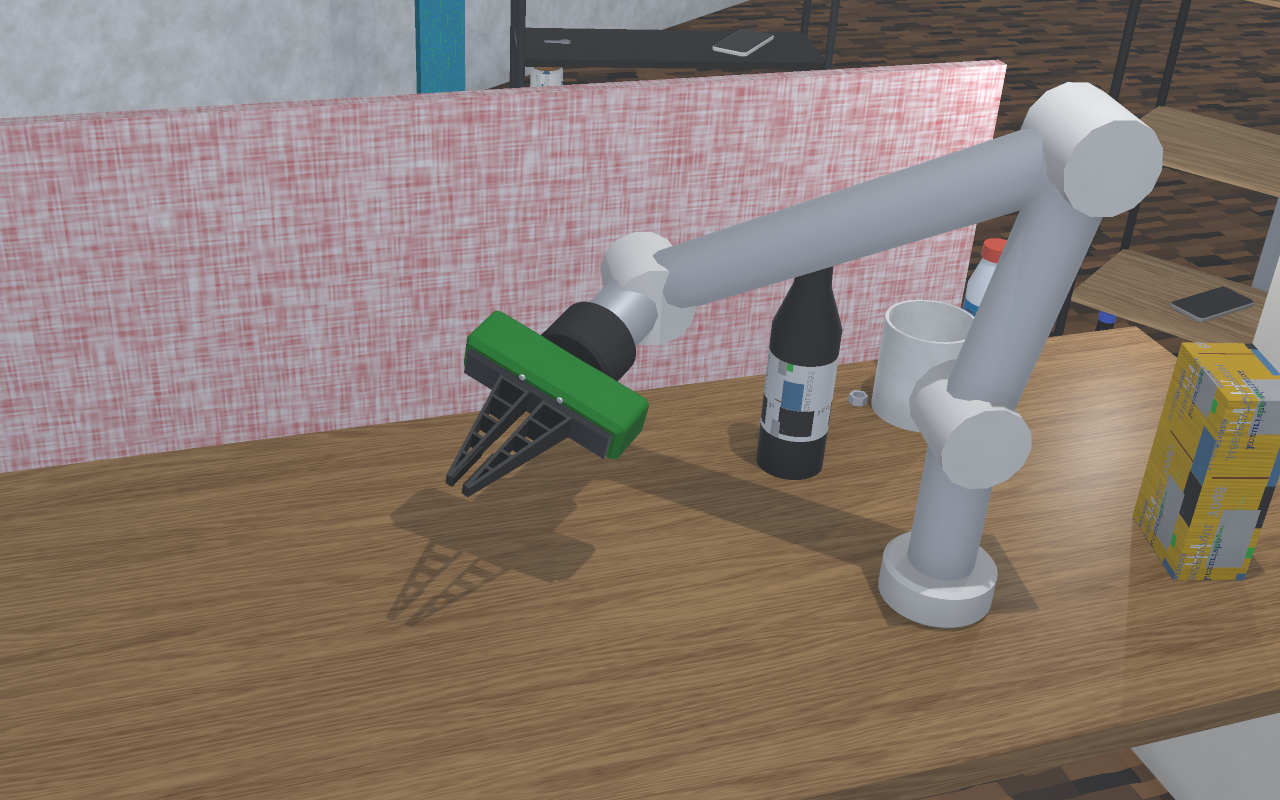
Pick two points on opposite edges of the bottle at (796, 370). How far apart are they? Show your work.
True size ≈ 5.9 cm
Endpoints: (767, 367), (835, 376)
Apparent size = √((835 − 767)² + (376 − 367)²) = 69 px
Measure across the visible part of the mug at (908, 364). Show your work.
True size ≈ 12.7 cm
Endpoints: (885, 420), (936, 301)
Apparent size = √((936 − 885)² + (420 − 301)²) = 129 px
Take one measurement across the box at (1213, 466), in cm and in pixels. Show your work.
True size ≈ 19.9 cm
Endpoints: (1182, 579), (1249, 343)
Apparent size = √((1249 − 1182)² + (579 − 343)²) = 245 px
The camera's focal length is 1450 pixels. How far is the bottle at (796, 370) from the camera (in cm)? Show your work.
Depth = focal length × true size ÷ apparent size = 1450 × 5.9 ÷ 69 = 124.0 cm
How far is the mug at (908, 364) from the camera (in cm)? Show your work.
Depth = focal length × true size ÷ apparent size = 1450 × 12.7 ÷ 129 = 142.8 cm
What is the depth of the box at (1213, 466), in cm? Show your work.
Depth = focal length × true size ÷ apparent size = 1450 × 19.9 ÷ 245 = 117.8 cm
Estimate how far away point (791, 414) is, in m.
1.245
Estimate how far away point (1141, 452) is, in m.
1.352
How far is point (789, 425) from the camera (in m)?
1.251
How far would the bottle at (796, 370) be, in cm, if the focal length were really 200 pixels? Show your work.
Depth = focal length × true size ÷ apparent size = 200 × 5.9 ÷ 69 = 17.1 cm
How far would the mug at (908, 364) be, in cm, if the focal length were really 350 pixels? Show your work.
Depth = focal length × true size ÷ apparent size = 350 × 12.7 ÷ 129 = 34.5 cm
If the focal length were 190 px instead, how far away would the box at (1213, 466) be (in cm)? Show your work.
Depth = focal length × true size ÷ apparent size = 190 × 19.9 ÷ 245 = 15.4 cm
